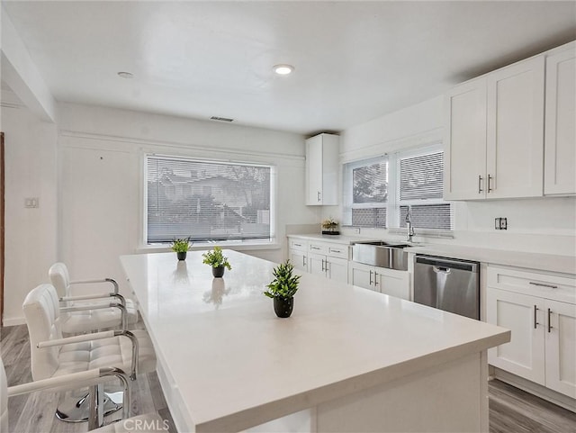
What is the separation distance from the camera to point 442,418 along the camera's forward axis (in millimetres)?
917

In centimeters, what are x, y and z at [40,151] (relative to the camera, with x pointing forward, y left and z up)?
(367, 266, 70)

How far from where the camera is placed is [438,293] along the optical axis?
2.81m

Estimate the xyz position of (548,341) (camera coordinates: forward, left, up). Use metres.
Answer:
(2.16, -1.65, -0.79)

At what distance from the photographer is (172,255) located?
9.75 ft

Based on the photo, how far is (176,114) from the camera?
4.33 metres

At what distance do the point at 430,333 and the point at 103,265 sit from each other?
13.2 feet

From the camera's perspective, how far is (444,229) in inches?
142

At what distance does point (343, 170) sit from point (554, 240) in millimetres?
2888

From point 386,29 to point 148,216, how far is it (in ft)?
11.2

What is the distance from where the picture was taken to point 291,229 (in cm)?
531

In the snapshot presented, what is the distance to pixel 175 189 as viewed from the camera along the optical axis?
14.9ft

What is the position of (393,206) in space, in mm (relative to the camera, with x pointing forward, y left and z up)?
(4230, -1311, 123)

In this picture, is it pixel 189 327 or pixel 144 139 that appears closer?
pixel 189 327

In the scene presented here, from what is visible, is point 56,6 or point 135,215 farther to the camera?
point 135,215

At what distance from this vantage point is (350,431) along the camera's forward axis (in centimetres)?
78

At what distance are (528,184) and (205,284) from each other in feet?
7.83

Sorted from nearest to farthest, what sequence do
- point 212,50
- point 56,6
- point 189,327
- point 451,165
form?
1. point 189,327
2. point 56,6
3. point 212,50
4. point 451,165

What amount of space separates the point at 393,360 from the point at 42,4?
2687mm

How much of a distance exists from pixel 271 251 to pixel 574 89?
152 inches

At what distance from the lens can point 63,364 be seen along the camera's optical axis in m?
1.54

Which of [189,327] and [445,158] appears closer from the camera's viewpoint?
[189,327]

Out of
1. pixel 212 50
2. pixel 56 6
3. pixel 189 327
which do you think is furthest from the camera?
pixel 212 50
